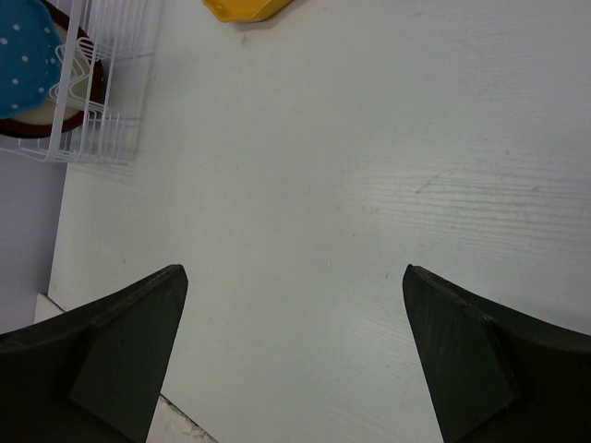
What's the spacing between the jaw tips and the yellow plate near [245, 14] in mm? The fingertips are 352 millimeters from the yellow plate.
